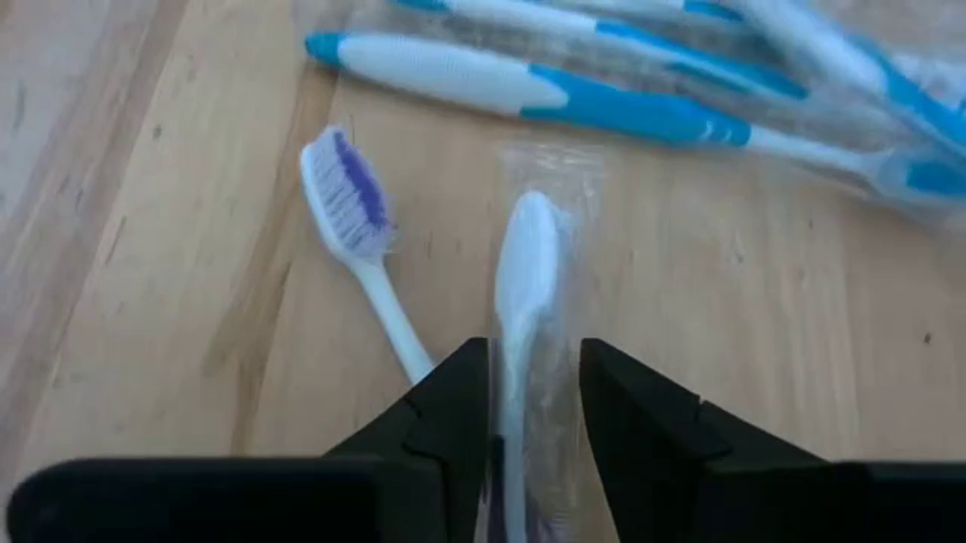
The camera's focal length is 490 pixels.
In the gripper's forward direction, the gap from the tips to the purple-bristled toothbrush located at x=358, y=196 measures 1.4 cm.
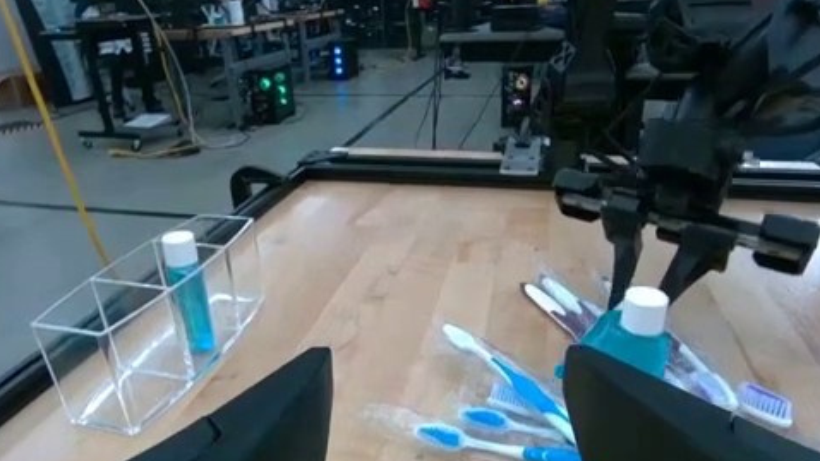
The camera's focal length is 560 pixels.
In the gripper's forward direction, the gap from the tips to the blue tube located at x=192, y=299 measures 28.1 cm.
